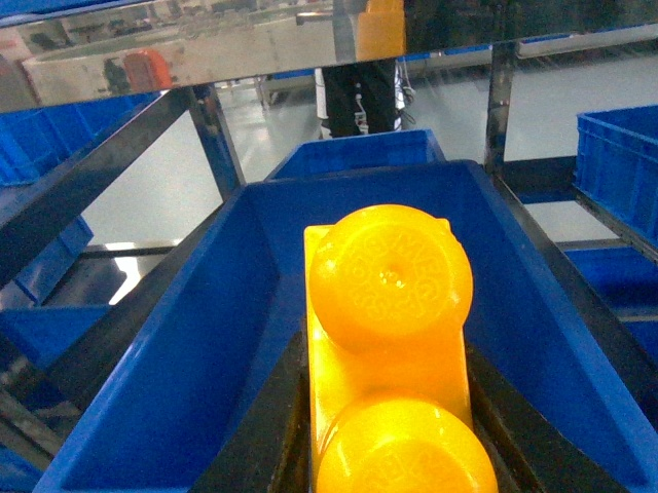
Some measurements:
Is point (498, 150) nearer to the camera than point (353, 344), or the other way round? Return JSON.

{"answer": "point (353, 344)"}

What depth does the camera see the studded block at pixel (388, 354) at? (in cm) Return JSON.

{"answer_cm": 7.2}

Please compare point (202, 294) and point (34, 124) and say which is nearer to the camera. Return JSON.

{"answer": "point (202, 294)"}

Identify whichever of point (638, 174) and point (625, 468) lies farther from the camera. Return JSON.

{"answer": "point (638, 174)"}

